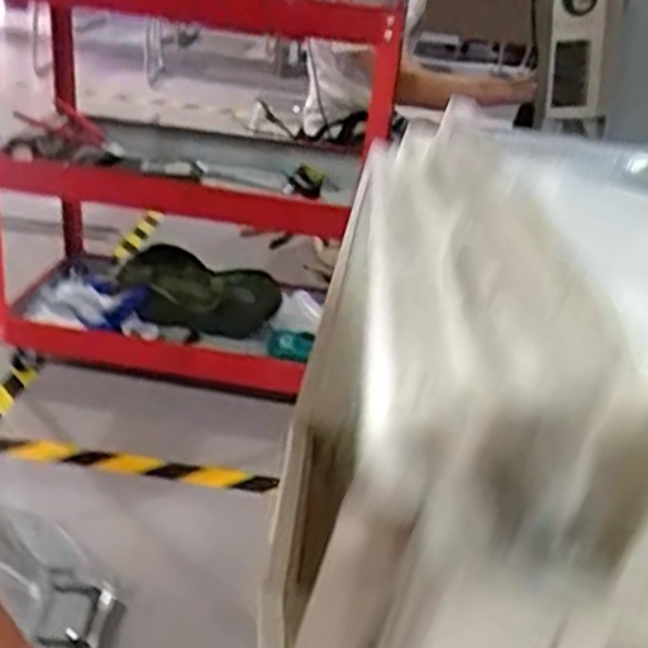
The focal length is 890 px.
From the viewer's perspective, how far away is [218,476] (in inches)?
55.64

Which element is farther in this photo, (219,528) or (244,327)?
(244,327)

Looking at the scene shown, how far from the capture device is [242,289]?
1.63 m

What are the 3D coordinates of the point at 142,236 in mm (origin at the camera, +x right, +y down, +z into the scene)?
(-458, -221, 2238)

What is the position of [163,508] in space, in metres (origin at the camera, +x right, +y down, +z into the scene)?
(-0.241, 0.277, 1.321)

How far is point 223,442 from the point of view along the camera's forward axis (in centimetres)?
153.0

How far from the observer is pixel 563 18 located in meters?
1.69

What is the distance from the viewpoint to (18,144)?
57.50 inches

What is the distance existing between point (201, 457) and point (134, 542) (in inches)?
9.95

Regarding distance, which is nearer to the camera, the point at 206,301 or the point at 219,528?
the point at 219,528

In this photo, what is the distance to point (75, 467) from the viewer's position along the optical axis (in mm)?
1381

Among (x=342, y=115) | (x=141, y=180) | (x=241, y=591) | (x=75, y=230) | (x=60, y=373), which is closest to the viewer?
(x=241, y=591)

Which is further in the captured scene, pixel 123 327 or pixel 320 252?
pixel 320 252

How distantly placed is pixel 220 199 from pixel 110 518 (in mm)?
516

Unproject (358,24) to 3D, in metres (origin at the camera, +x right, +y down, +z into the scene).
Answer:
(0.051, -0.437, 1.309)

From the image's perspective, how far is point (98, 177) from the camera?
4.794 ft

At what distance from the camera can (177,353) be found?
1.58 m

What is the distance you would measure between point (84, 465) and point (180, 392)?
0.24 meters

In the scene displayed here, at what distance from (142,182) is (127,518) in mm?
540

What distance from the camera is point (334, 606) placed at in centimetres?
8.0

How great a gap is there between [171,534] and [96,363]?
43.2cm

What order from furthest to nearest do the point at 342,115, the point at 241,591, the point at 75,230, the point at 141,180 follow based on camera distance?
the point at 342,115 > the point at 75,230 > the point at 141,180 > the point at 241,591

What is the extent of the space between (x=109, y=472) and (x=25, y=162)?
0.53 m
